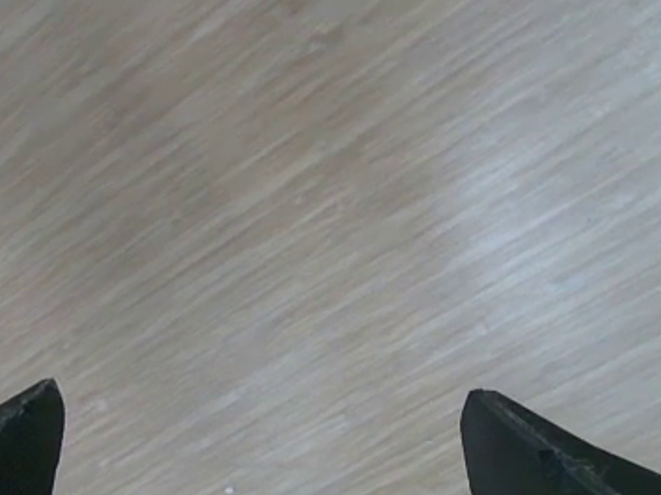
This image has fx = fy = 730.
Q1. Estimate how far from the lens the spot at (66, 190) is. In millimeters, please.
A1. About 304 mm from the camera.

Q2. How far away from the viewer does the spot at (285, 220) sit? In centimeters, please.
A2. Around 30.1 cm.

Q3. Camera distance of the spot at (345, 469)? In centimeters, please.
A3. Close to 32.8 cm.

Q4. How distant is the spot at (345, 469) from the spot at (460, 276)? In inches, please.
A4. ~4.1 in

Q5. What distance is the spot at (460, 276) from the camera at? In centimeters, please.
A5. Looks like 30.2 cm.

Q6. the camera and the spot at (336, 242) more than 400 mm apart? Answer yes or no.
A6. no

